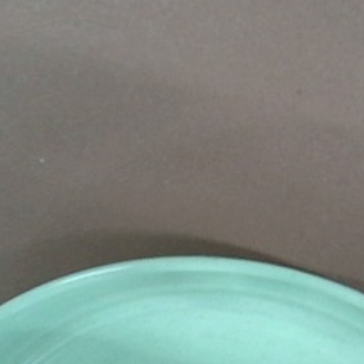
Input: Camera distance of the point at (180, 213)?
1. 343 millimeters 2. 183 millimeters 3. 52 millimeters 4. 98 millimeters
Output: 2. 183 millimeters
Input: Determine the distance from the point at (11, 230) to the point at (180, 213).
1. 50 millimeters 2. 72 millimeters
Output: 1. 50 millimeters
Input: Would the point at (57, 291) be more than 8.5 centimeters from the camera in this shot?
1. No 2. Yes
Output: 2. Yes
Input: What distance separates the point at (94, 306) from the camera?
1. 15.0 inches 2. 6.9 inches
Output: 2. 6.9 inches
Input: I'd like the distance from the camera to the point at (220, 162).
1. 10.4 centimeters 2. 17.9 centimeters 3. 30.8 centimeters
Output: 2. 17.9 centimeters
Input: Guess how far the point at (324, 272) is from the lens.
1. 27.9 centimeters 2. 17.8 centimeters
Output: 2. 17.8 centimeters
